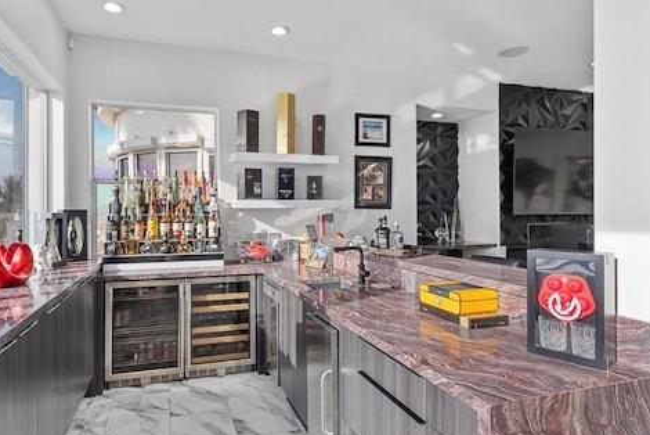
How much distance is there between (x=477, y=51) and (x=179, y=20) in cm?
265

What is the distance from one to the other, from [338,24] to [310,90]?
2.72 feet

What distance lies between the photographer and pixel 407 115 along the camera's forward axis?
14.4 ft

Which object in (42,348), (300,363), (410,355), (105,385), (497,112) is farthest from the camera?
(497,112)

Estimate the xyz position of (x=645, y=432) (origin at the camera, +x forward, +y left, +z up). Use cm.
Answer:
(120, -85, -58)

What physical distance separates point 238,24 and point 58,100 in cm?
150

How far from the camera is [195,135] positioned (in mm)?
3563

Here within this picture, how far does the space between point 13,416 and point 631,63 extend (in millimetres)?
2278

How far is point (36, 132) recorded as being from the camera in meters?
2.88

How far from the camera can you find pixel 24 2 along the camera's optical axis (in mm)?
2149

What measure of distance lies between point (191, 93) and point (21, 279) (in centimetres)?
216

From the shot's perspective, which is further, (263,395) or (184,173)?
(184,173)

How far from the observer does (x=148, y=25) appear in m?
3.06

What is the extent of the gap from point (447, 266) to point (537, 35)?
2497 millimetres

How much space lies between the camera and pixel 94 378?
8.77 feet

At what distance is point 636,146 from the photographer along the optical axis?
1.30 meters

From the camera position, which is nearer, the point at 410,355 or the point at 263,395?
the point at 410,355

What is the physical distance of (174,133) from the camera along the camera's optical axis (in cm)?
349

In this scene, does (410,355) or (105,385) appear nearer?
(410,355)

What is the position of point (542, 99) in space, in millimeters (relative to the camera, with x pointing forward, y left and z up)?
(5121, -2526, 1391)

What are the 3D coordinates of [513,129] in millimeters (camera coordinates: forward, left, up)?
(4914, -2112, 998)

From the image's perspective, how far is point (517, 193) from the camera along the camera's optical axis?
491cm

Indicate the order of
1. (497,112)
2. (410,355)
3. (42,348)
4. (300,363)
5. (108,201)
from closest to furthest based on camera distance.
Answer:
(410,355)
(42,348)
(300,363)
(108,201)
(497,112)
